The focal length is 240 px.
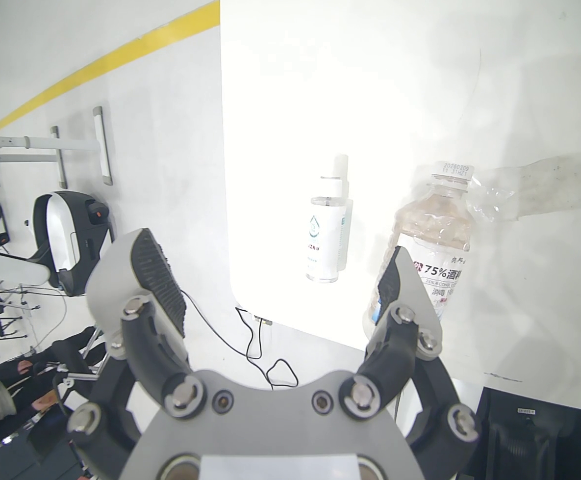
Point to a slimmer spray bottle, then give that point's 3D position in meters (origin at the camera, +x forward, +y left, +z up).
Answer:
(325, 235), at (0.254, -0.037, 0.004)

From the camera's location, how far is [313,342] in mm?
1097

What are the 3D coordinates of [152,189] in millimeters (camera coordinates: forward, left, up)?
(1296, 801, 294)

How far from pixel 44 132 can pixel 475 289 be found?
111.26 inches

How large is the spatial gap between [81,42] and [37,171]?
4.269 ft

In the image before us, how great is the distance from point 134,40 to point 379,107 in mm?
1585

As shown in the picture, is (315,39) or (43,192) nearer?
(315,39)

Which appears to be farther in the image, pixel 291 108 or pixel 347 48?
pixel 291 108

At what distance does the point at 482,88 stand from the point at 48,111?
266.2 cm

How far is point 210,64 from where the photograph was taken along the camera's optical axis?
3.243ft

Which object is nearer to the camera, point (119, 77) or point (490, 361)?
point (490, 361)

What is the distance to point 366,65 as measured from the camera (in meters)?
0.230

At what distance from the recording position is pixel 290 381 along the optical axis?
1.195 meters

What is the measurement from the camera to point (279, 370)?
120.9 centimetres

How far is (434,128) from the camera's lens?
22.1cm

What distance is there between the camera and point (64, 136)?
1.567m

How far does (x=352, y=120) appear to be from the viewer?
0.814ft

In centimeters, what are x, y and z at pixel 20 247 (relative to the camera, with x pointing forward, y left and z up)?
(250.0, 334.2, -9.8)
